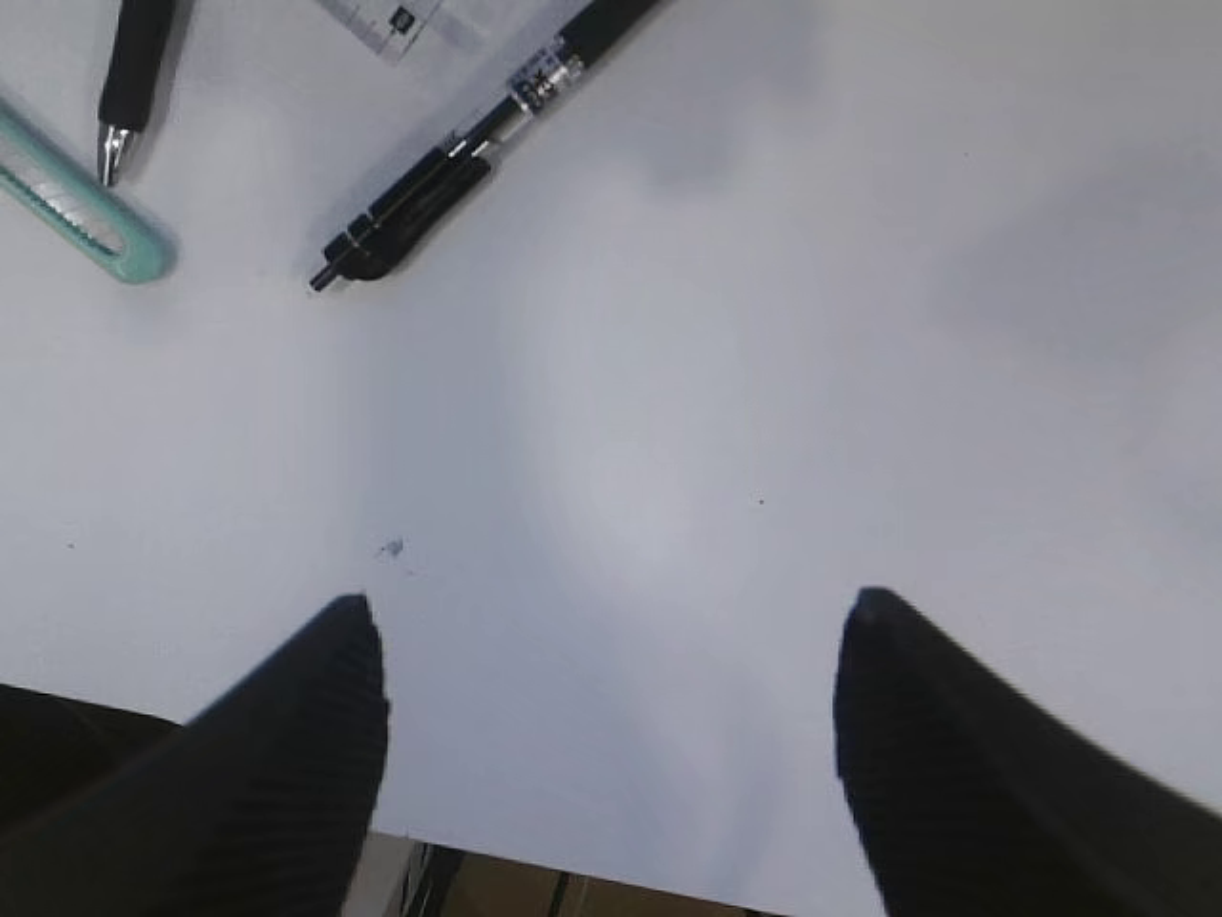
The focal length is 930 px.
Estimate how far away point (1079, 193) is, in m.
0.27
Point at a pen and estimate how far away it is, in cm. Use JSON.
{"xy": [485, 134], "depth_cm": 24.7}
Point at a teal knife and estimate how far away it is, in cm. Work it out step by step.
Pixel: (77, 190)
Edge pixels: (50, 224), (91, 176)
Apparent size = √((91 − 50)² + (224 − 176)²) = 63 px
Real size ≈ 1.6 cm
Depth = focal length × real size / apparent size = 930 × 1.6 / 63 = 23.6 cm
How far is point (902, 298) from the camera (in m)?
0.27
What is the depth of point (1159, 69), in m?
0.26
